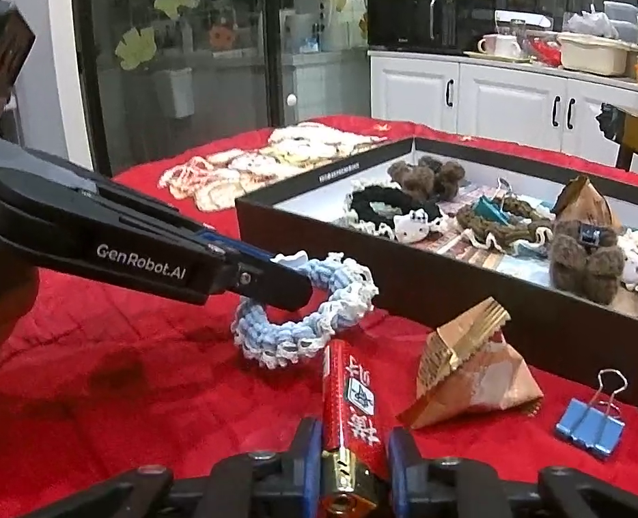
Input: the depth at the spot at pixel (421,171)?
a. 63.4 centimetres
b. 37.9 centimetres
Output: b
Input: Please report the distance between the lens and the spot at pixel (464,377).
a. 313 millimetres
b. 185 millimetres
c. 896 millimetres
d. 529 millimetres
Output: b
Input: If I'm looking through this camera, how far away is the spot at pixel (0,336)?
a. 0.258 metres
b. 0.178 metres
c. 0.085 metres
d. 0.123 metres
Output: b
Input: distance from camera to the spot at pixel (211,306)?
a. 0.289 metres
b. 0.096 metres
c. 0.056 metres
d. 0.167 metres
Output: a
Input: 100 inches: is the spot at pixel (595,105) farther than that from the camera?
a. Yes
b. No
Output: b
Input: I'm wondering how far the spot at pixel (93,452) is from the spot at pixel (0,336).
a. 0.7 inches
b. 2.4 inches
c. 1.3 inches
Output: b
